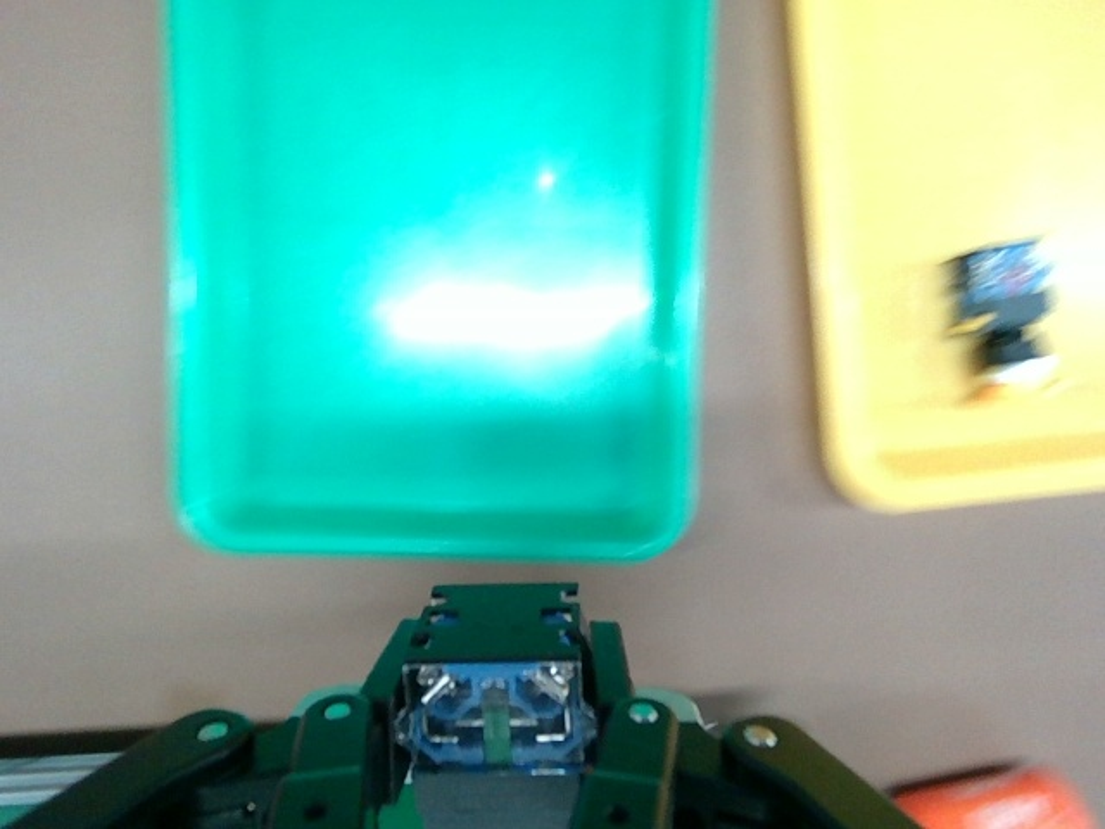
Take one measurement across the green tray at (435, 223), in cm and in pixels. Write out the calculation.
Physical size ≈ 25.3 cm
Opposite edges: (171, 279), (700, 279)
Size in pixels = 700 - 171 = 529 px
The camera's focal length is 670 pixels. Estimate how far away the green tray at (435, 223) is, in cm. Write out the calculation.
Depth = focal length × physical size / size in pixels = 670 × 25.3 / 529 = 32.0 cm
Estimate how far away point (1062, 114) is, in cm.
33.9
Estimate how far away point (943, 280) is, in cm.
34.5
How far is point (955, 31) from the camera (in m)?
0.334
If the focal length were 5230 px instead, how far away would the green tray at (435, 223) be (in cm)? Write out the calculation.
Depth = focal length × physical size / size in pixels = 5230 × 25.3 / 529 = 250.1 cm
